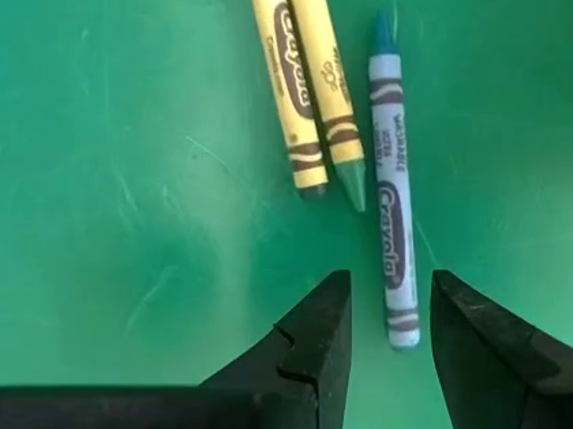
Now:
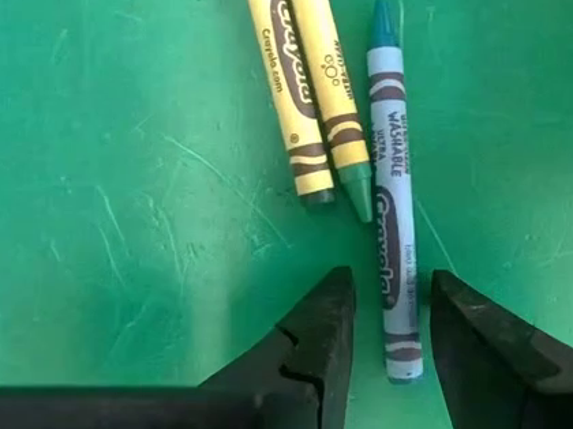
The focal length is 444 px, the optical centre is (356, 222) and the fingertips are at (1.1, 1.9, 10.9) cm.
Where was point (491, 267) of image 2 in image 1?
[480, 254]
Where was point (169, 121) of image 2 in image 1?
[180, 117]
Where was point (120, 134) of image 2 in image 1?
[137, 127]
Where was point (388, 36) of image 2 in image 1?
[387, 43]
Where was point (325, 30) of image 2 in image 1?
[325, 38]
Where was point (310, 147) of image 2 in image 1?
[307, 146]
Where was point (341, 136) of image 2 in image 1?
[339, 136]
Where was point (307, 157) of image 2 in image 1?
[304, 155]
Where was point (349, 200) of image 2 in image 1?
[345, 193]
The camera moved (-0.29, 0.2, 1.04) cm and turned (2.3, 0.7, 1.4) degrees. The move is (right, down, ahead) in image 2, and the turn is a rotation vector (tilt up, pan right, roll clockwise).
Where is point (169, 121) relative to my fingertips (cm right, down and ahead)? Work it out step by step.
In image 1: (180, 117)
Lens distortion: small
Corrected for the turn = (180, 117) rotated by (-2.3, -0.7, -1.4) degrees = (173, 140)
Shift in y = 140 − 121 = 19 px
Pixels from centre = 140 − 222 = -82 px
Depth = (focal length × move down − pixels from centre × move ahead) ÷ shift = (444 × 0.2 − (-82) × 1.04) ÷ 19 = (88.8 − (-85.28)) ÷ 19 = 174.08 ÷ 19 = 9.2 cm
Right of the camera = (x − centre x) × depth ÷ focal length = (169 − 356) × 9.2 ÷ 444 = -3.9 cm
Down from the camera = (y − centre y) × depth ÷ focal length = (121 − 222) × 9.2 ÷ 444 = -2.1 cm
Offset = (right, down, depth) − fingertips = (-3.9, -2.1, 9.2) − (1.1, 1.9, 10.9) = (-5.0, -4.0, -1.7) cm
Between the fingers? no
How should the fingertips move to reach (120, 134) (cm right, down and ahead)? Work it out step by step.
In image 1: (137, 127)
Lens distortion: small
Corrected for the turn = (137, 127) rotated by (-2.3, -0.7, -1.4) degrees = (130, 150)
Shift in y = 150 − 134 = 16 px
Pixels from centre = 150 − 222 = -72 px
Depth = (focal length × move down − pixels from centre × move ahead) ÷ shift = (444 × 0.2 − (-72) × 1.04) ÷ 16 = (88.8 − (-74.88)) ÷ 16 = 163.68 ÷ 16 = 10.2 cm
Right of the camera = (x − centre x) × depth ÷ focal length = (120 − 356) × 10.2 ÷ 444 = -5.4 cm
Down from the camera = (y − centre y) × depth ÷ focal length = (134 − 222) × 10.2 ÷ 444 = -2.0 cm
Offset = (right, down, depth) − fingertips = (-5.4, -2.0, 10.2) − (1.1, 1.9, 10.9) = (-6.5, -3.9, -0.7) cm
Between the fingers? no
